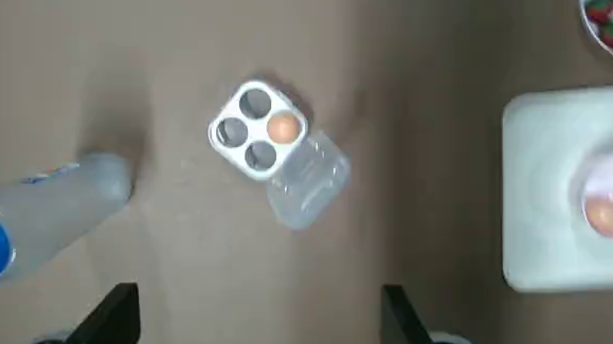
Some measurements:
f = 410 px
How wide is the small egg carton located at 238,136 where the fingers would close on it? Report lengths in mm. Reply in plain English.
Looks like 102 mm.
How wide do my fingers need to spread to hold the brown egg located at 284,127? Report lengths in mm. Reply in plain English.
40 mm
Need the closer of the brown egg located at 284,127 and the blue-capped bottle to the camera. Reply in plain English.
Closer: the blue-capped bottle
